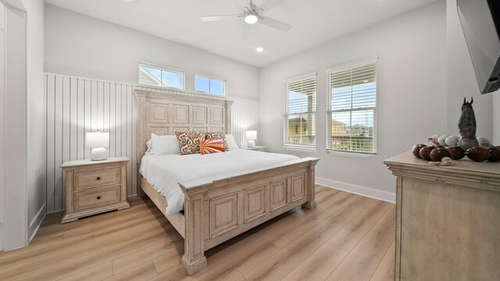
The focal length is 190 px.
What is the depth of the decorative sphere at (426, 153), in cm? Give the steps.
Edges: (421, 158), (434, 147)
Real size ≈ 9.7 cm
Size in pixels = sqrt((434 - 421)^2 + (158 - 147)^2) = 17 px
Distance = focal length * real size / size in pixels = 190 * 9.7 / 17 = 108.4 cm
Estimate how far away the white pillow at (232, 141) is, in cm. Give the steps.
Edges: (229, 133), (234, 149)
Real size ≈ 35.3 cm
Size in pixels = sqrt((234 - 229)^2 + (149 - 133)^2) = 17 px
Distance = focal length * real size / size in pixels = 190 * 35.3 / 17 = 394.5 cm
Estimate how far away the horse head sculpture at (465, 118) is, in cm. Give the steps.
Edges: (465, 97), (465, 138)
Real size ≈ 25.8 cm
Size in pixels = 138 - 97 = 41 px
Distance = focal length * real size / size in pixels = 190 * 25.8 / 41 = 119.6 cm
